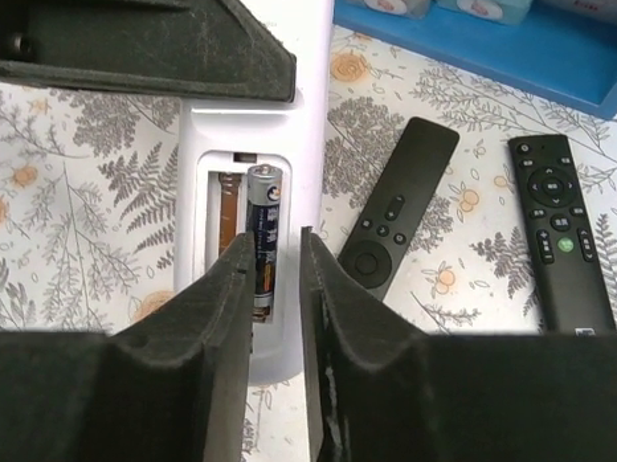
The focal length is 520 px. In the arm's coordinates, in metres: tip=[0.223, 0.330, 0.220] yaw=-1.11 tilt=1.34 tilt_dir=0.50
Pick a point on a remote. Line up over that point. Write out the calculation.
Remote: pixel (375, 249)
Where the gripper would land: (279, 249)
Offset right in the image ≈ 0.033 m
Offset up in the image ≈ 0.062 m
Image right, in the arm's axes = (cos(yaw), sin(yaw)) = (cos(-1.11), sin(-1.11)) = (0.445, -0.896)
Image up, in the arm's axes = (-sin(yaw), cos(yaw)) = (0.896, 0.445)
Move = offset right × image right + offset up × image up = 0.033 × (0.445, -0.896) + 0.062 × (0.896, 0.445) = (0.070, -0.002) m
New position = tip + move = (0.223, 0.330) + (0.070, -0.002) = (0.293, 0.328) m
Distance to move = √(0.070² + (-0.002)²) = 0.070 m
Lined up before the move (within 0.02 m)? 0.070 ≥ 0.02, so no
